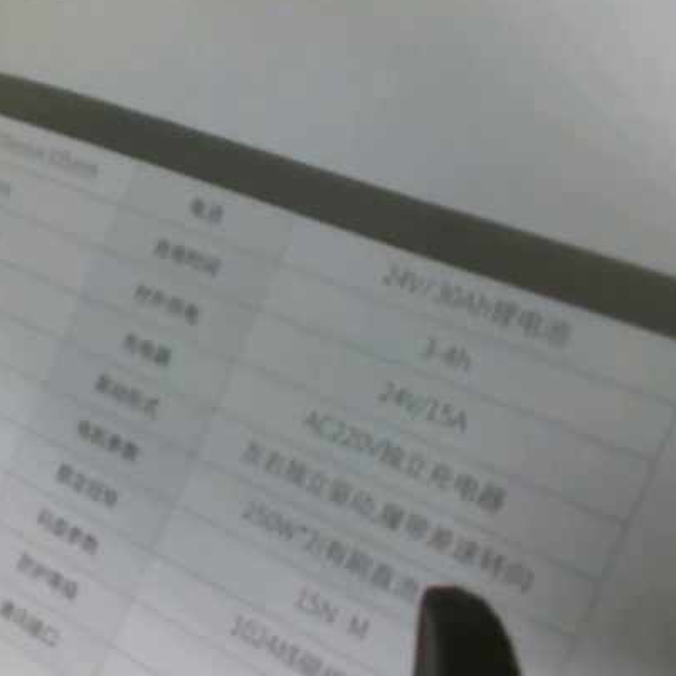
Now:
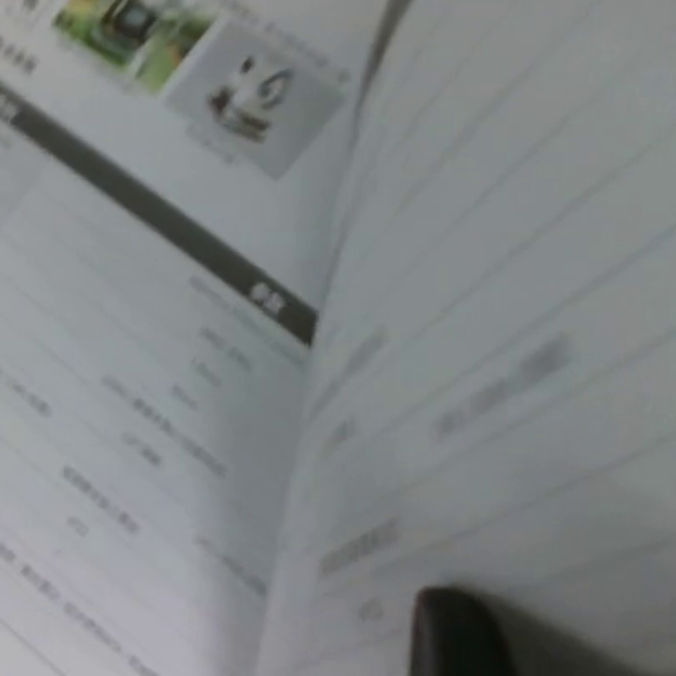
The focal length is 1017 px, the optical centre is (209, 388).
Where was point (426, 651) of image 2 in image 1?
on the gripper
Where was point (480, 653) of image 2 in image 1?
on the gripper
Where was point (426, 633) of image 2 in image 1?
on the gripper
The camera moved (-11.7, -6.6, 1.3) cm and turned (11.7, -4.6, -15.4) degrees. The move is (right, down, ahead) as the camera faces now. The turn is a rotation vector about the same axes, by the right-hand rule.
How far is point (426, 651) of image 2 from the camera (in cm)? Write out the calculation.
In image 1: it moves with the camera, so can't triangulate
Depth ~ 10.1 cm
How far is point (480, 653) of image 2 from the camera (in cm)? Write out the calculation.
In image 1: it moves with the camera, so can't triangulate
Depth ~ 9.7 cm
